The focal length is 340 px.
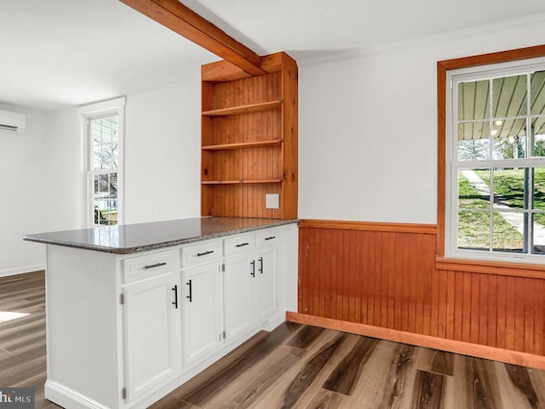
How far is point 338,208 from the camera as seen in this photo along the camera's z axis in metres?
3.12

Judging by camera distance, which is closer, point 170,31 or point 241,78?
point 170,31

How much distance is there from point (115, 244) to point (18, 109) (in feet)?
15.8

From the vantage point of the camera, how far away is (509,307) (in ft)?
8.27

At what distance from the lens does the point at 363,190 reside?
119 inches

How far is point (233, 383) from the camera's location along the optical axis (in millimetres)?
2202

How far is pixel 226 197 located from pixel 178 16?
1.83 m

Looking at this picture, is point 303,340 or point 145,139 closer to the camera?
point 303,340

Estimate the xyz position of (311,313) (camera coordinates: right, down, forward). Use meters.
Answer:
(0.38, 1.04, 3.24)

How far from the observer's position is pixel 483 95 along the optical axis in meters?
2.72

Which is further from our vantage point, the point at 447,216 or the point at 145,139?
the point at 145,139

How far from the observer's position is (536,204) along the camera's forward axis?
8.27 feet

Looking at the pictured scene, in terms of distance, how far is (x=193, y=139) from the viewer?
3.91 metres

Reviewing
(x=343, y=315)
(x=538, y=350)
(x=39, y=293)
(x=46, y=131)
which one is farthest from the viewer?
(x=46, y=131)

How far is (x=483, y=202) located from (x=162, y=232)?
8.05 feet

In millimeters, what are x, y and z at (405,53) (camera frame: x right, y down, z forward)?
(1114, -1266, 2843)

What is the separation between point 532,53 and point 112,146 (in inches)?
189

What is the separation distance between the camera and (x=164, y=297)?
1965mm

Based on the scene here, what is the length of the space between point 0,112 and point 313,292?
4.88m

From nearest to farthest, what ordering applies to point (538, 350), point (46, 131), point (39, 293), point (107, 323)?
point (107, 323) < point (538, 350) < point (39, 293) < point (46, 131)

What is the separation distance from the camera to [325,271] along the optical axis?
319 cm

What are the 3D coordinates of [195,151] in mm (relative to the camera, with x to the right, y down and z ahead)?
(-878, -603, 3894)

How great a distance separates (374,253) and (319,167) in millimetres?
926
